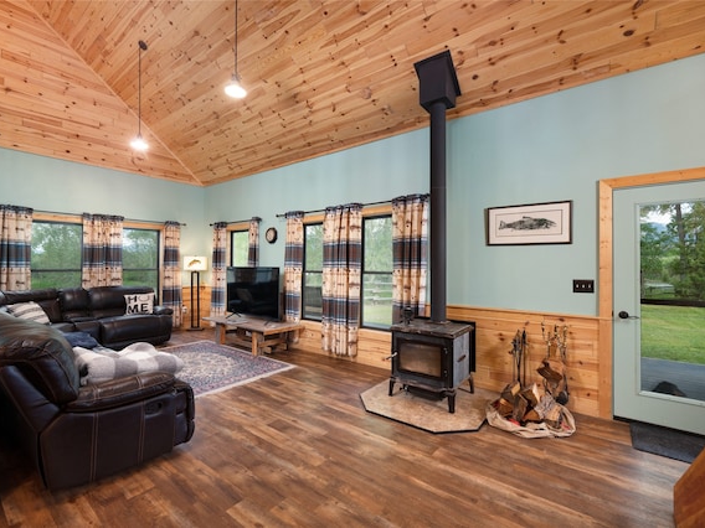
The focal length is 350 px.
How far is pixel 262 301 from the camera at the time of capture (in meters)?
5.41

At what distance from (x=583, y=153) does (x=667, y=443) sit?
2.44 metres

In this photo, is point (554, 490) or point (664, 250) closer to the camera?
point (554, 490)

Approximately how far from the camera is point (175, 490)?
2.05 meters

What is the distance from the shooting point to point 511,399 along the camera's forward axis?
9.73 ft

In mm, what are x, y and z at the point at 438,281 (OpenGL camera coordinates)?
(850, -179, -3421)

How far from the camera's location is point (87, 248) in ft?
18.8

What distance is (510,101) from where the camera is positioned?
139 inches

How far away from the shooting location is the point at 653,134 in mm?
2892

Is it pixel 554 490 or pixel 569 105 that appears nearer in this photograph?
pixel 554 490

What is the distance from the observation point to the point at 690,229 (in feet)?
9.10

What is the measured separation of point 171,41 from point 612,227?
16.8ft

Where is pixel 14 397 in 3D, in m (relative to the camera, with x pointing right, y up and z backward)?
(-1.76, -0.70, -1.79)

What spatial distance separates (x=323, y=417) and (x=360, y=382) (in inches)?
37.3

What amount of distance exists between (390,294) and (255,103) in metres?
3.13

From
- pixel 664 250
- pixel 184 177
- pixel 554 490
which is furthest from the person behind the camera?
pixel 184 177

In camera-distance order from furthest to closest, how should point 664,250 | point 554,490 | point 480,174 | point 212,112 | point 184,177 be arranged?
point 184,177 > point 212,112 > point 480,174 > point 664,250 > point 554,490

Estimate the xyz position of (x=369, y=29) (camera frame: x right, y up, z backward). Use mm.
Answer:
(155, 2206, -3248)

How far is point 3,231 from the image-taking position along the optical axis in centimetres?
494

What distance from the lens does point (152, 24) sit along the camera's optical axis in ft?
13.1

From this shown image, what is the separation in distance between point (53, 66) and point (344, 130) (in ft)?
13.7

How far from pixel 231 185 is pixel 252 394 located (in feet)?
14.8

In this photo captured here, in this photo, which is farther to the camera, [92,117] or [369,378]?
[92,117]
